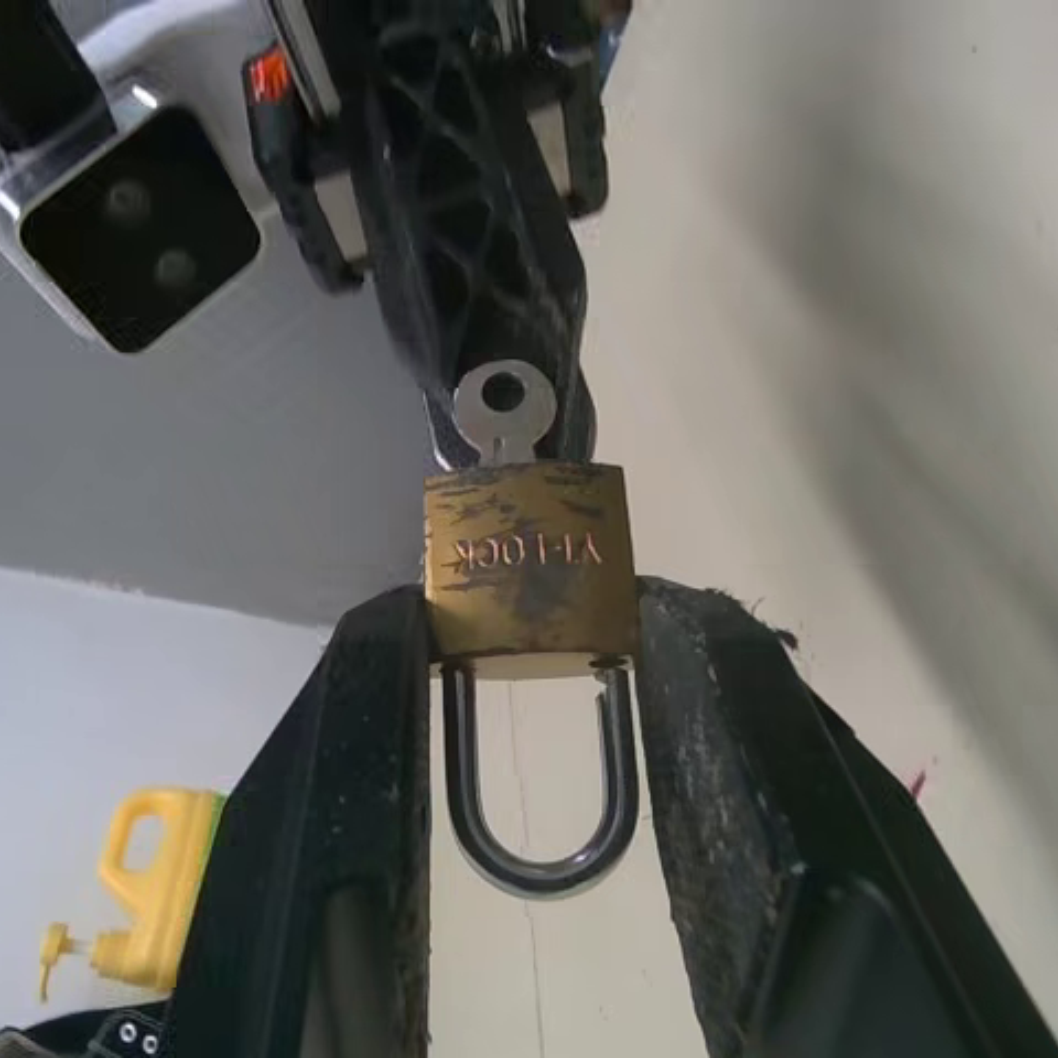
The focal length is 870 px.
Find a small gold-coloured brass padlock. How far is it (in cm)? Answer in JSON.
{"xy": [525, 556], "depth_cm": 9.6}
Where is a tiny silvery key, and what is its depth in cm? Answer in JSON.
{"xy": [508, 415], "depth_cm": 11.5}
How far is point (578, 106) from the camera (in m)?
0.14
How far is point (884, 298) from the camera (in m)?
0.21
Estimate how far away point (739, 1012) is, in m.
0.07
